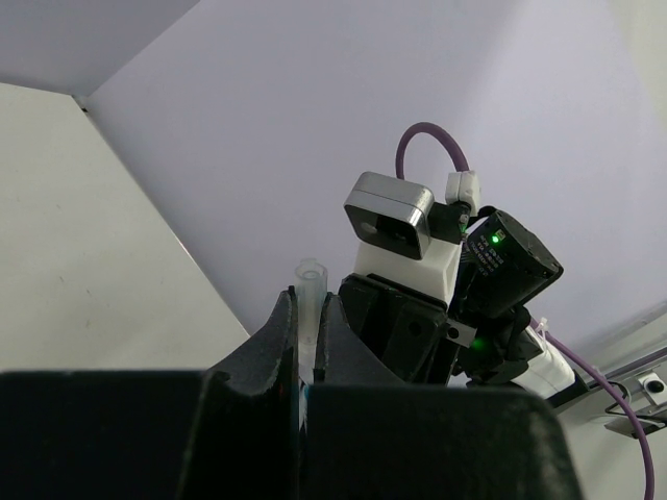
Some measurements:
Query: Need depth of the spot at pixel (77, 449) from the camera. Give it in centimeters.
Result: By my estimate, the spot at pixel (77, 449) is 3.1 cm from the camera.
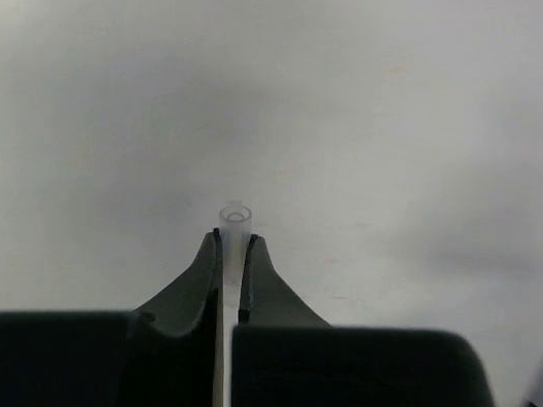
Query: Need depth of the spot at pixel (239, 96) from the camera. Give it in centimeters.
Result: By my estimate, the spot at pixel (239, 96) is 23.5 cm from the camera.
